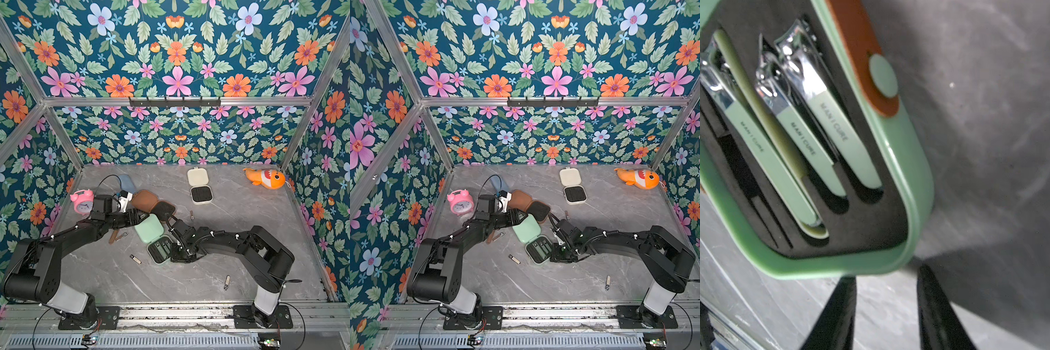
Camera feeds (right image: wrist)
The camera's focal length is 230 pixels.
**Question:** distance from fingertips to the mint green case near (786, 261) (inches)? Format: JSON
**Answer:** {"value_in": 1.9}

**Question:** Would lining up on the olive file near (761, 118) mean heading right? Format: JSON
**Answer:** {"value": false}

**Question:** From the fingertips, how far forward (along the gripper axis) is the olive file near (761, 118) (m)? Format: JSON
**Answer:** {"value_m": 0.019}

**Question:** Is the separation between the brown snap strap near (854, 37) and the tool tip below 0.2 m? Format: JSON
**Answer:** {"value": true}

